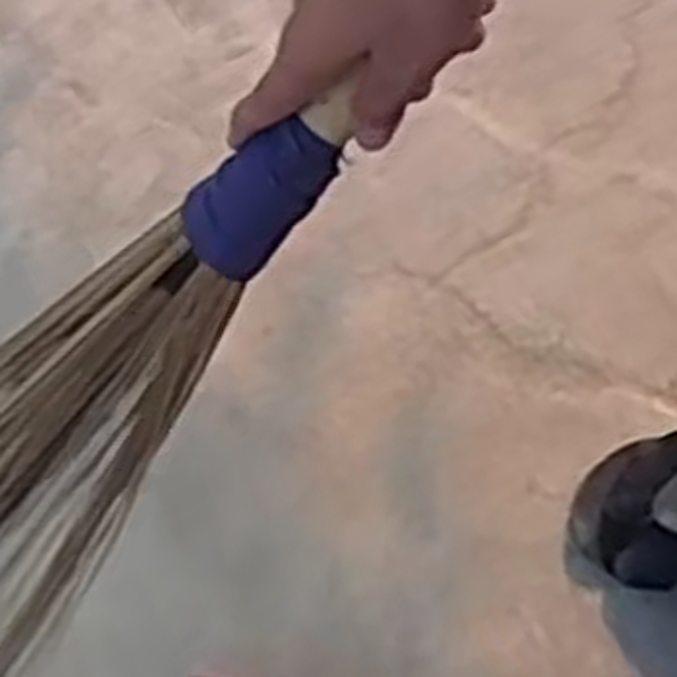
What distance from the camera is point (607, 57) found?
4.429 feet

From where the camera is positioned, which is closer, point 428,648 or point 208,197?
point 208,197

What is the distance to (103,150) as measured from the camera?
49.39 inches

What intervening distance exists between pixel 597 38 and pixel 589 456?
39.9 cm

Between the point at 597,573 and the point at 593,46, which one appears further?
the point at 593,46

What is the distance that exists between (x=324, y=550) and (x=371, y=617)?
0.059m

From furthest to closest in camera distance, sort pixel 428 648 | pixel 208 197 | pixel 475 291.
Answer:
1. pixel 475 291
2. pixel 428 648
3. pixel 208 197

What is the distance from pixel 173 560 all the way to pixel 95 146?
368mm

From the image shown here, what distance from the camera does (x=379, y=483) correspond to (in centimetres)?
116.4

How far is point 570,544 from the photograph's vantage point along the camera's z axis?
113.9 cm

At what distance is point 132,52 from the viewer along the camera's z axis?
1.317 metres

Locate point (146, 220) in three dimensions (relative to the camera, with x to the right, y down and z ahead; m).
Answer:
(-0.161, -0.098, 1.247)

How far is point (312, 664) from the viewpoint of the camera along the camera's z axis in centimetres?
108.8

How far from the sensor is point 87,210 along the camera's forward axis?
1234 mm

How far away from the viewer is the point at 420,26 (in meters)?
0.556

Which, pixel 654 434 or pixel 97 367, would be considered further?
pixel 654 434

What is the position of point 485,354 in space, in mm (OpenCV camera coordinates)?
(117, 11, 1224)

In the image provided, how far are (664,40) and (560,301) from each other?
0.288m

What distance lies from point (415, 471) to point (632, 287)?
25.0cm

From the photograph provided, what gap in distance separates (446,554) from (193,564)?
0.188 metres

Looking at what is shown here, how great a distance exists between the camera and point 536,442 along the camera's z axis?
119.1 centimetres

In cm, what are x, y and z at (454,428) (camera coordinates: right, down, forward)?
(8.9, 6.9, 119.2)

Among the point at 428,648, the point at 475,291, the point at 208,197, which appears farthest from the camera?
the point at 475,291
